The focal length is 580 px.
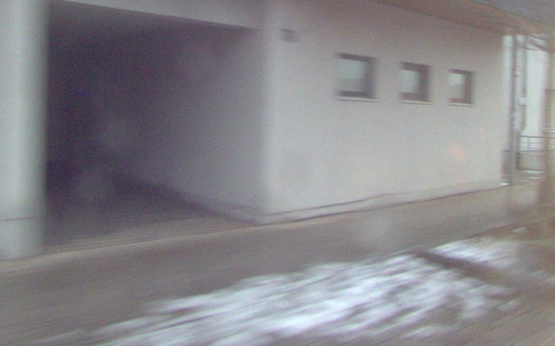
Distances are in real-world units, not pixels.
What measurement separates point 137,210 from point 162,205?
50 centimetres

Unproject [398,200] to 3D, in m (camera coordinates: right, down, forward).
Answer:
(1.91, 0.41, 9.59)

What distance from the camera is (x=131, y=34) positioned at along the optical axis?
33.2 feet

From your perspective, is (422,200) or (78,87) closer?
(422,200)

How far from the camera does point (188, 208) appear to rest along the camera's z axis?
25.9ft

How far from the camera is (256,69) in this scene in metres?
7.46

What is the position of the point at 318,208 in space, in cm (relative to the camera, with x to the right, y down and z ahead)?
(53, 45, 801)

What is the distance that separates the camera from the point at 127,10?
243 inches

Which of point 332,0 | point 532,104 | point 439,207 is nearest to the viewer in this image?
point 332,0

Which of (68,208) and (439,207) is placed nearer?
(68,208)

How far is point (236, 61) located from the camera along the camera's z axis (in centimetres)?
776

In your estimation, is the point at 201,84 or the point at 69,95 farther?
the point at 69,95

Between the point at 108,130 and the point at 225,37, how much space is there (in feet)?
13.7

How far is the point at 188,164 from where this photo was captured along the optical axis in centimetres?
876

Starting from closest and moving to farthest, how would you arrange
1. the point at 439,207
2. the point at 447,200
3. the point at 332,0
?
1. the point at 332,0
2. the point at 439,207
3. the point at 447,200

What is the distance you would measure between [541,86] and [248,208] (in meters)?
14.1

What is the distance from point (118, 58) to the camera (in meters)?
10.6

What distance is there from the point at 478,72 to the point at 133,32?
6654 mm

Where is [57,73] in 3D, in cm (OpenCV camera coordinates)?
(-506, -219, 1268)

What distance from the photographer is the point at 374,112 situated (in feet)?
29.4

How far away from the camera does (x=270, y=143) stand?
7343 millimetres

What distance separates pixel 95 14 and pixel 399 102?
4.93 meters

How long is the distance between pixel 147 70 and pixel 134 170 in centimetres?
176
